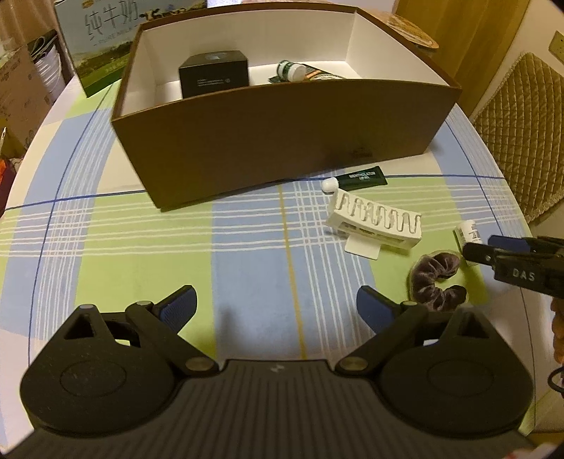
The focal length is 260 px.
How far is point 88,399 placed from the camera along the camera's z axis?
3.9 centimetres

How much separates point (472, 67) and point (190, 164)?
93.8 centimetres

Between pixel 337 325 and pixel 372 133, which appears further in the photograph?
pixel 372 133

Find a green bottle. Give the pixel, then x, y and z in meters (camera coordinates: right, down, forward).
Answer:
(291, 70), at (0.016, -0.225, 0.331)

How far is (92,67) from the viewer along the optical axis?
0.991 feet

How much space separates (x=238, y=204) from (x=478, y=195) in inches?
12.66

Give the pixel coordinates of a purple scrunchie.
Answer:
(437, 279)

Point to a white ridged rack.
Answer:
(375, 221)

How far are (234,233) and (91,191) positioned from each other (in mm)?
190

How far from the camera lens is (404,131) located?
0.259m

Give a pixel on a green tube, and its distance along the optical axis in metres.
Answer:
[360,178], 0.278 metres

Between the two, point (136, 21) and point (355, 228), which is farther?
point (136, 21)

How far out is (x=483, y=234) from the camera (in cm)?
26.4

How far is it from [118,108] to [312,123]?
16.1cm

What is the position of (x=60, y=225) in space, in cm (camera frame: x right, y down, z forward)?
(-25.9, -0.2, 23.2)

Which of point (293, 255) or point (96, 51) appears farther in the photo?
point (96, 51)

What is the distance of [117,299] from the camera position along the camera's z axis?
0.674 ft

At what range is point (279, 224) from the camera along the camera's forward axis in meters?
0.253

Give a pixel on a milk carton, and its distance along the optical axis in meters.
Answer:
(102, 35), 0.272 meters

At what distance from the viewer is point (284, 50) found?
0.366 meters

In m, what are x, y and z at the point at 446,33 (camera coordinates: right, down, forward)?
(0.469, -0.546, 0.479)

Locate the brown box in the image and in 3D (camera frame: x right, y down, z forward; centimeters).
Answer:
[282,141], at (0.2, -7.5, 22.5)

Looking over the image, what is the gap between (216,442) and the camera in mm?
36
